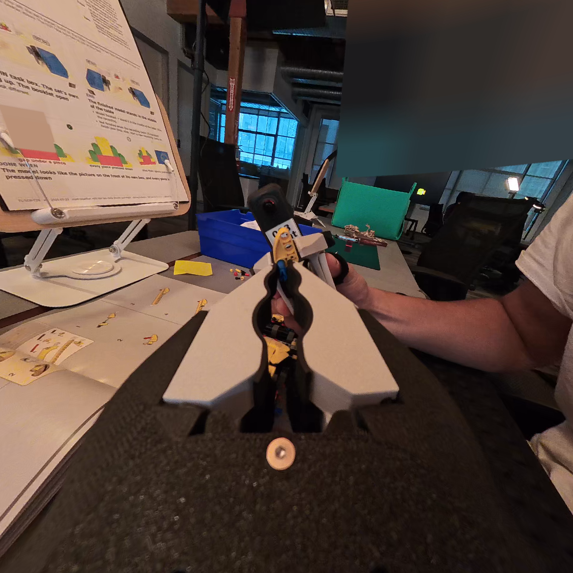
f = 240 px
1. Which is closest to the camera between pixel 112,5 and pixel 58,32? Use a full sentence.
For pixel 112,5 versus pixel 58,32, closer to the camera is pixel 58,32.
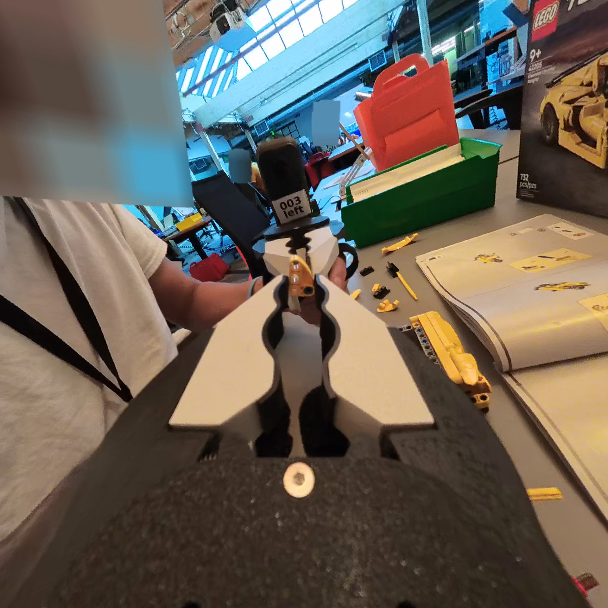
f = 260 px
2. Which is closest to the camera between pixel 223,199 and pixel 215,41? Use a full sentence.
For pixel 223,199 versus pixel 215,41, closer to the camera is pixel 223,199.
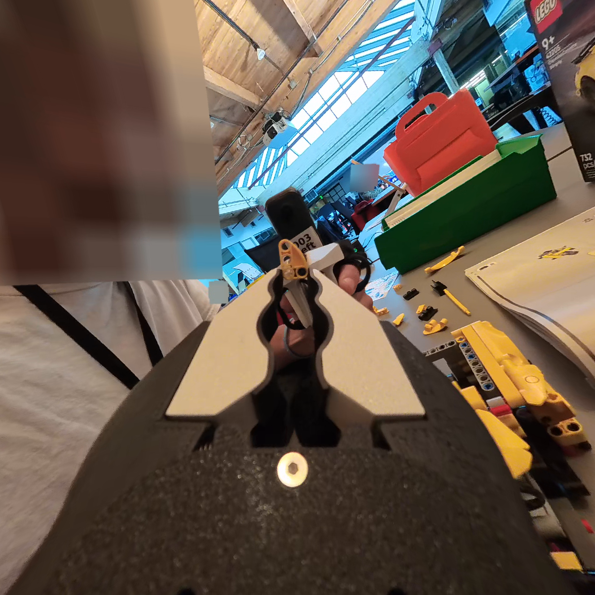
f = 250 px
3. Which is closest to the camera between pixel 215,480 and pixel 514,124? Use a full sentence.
For pixel 215,480 versus pixel 514,124, closer to the camera is pixel 215,480.
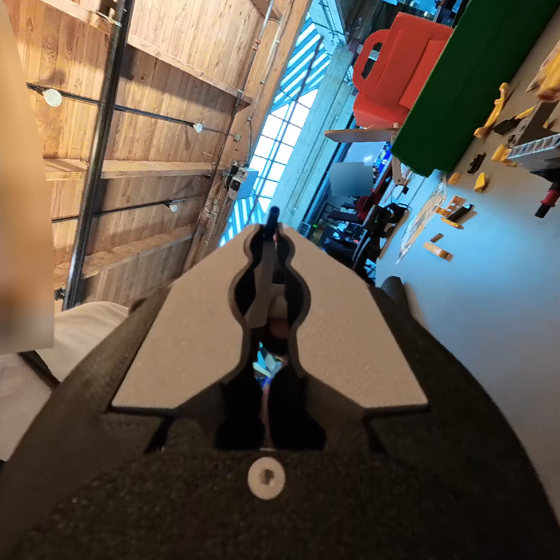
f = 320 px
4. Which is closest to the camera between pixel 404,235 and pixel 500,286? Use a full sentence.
For pixel 404,235 versus pixel 500,286, closer to the camera is pixel 500,286.
